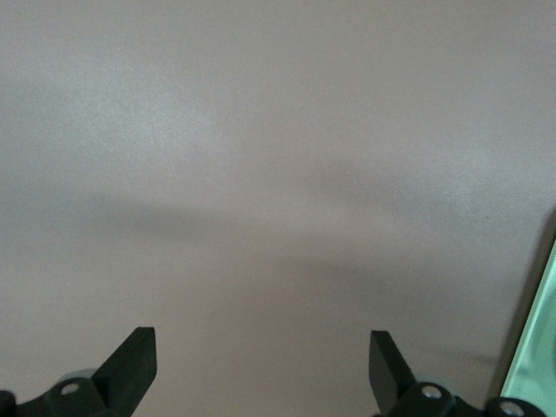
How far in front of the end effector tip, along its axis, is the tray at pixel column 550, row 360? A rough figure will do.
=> Roughly 0.18 m.
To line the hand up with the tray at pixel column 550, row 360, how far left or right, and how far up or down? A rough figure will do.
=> Right by 0.27 m and down by 0.10 m.
